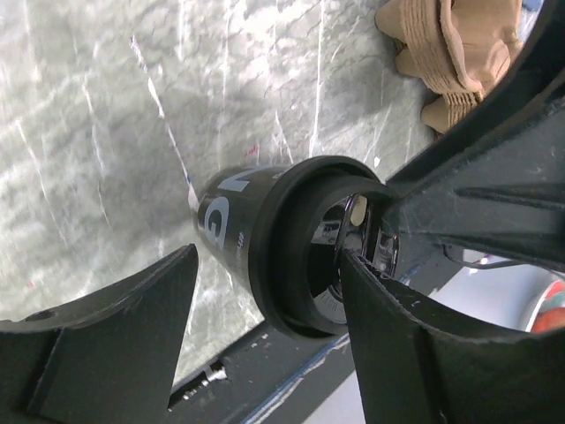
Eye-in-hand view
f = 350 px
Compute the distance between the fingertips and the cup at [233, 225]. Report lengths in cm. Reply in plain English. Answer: The separation between the fingertips and the cup at [233, 225] measures 2.2 cm.
